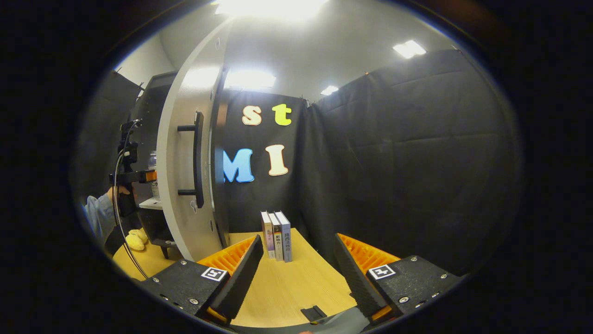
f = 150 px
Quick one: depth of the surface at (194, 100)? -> 20.3cm
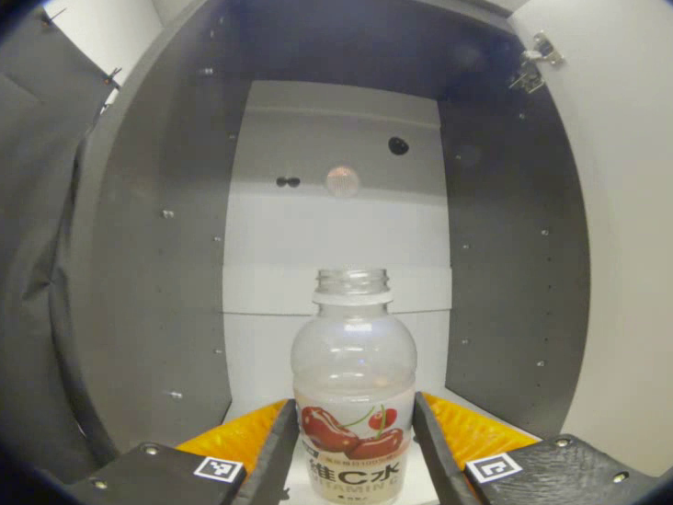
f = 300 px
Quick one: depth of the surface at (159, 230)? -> 21.9cm
